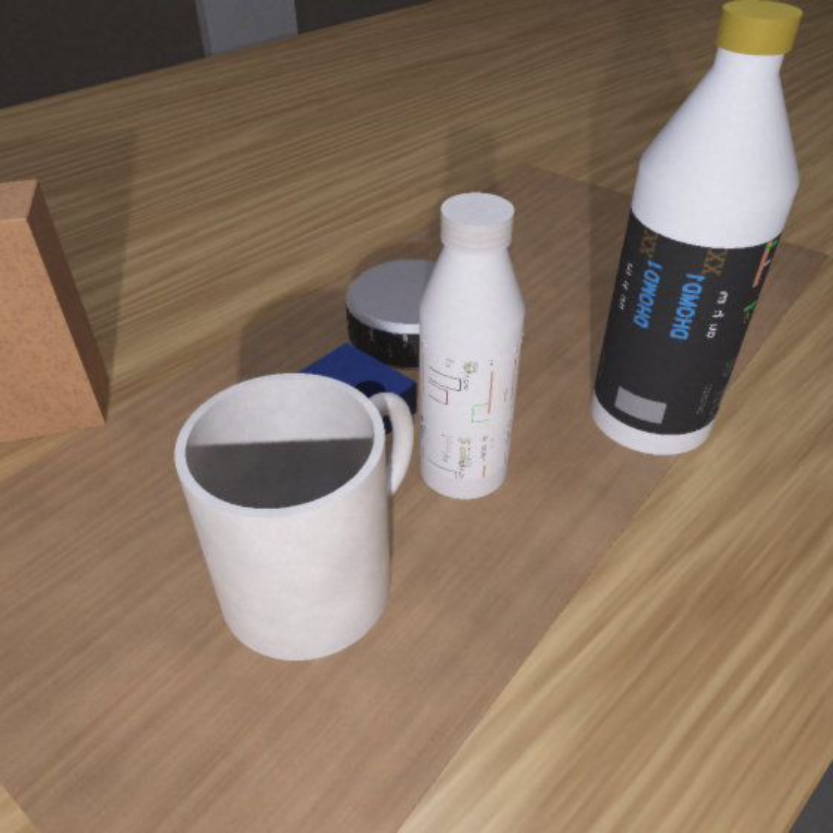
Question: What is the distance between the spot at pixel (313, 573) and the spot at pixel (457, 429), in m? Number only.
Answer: 0.109

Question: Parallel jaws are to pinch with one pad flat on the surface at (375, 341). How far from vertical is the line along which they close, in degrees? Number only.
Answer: 90

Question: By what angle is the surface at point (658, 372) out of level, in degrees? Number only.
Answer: 90

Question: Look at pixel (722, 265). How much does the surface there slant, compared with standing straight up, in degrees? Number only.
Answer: 0

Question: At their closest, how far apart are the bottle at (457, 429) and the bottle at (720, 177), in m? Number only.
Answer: 0.062

